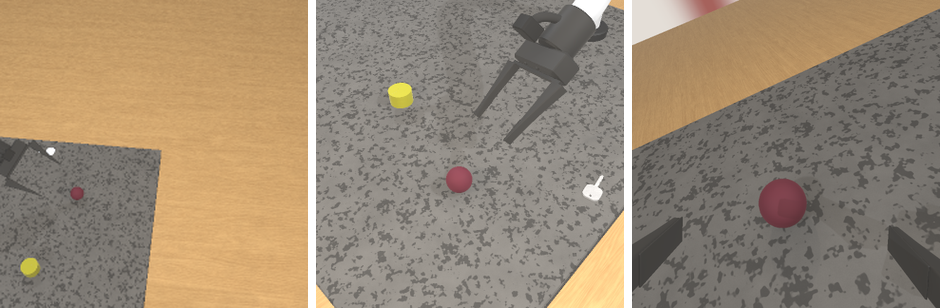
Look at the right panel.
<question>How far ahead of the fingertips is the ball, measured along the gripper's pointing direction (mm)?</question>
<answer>About 75 mm.</answer>
